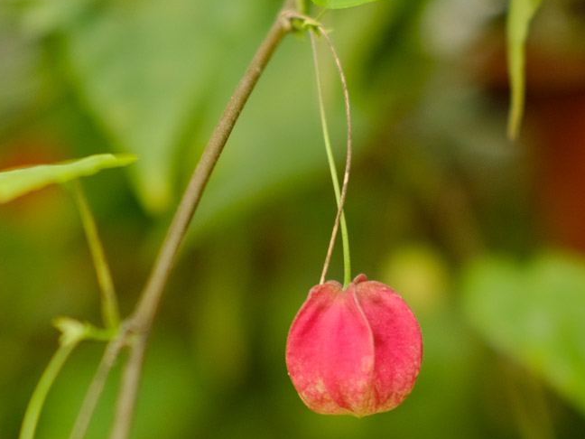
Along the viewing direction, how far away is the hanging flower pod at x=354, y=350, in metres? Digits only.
0.191
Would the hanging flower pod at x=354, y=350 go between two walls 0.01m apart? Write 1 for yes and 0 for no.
0
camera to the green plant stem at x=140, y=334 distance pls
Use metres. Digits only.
0.205
